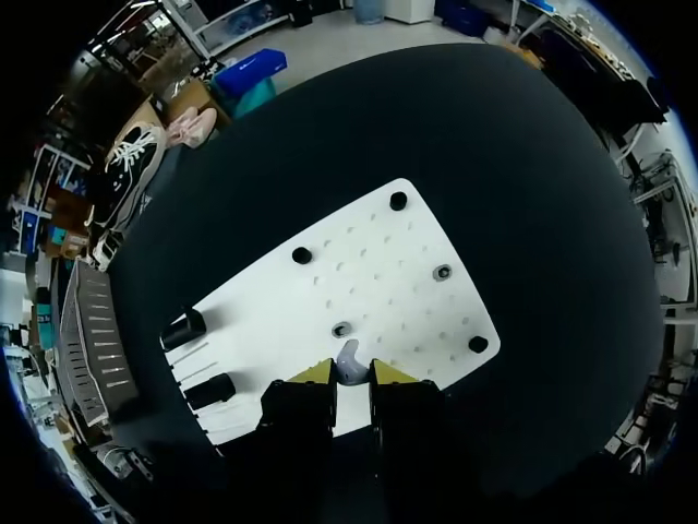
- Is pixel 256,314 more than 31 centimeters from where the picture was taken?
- No
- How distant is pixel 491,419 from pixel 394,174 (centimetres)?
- Roughly 23 centimeters
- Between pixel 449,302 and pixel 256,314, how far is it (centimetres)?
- Roughly 15 centimeters
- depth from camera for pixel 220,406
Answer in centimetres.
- Roughly 17 centimeters
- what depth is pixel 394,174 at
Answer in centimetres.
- Roughly 17 centimeters
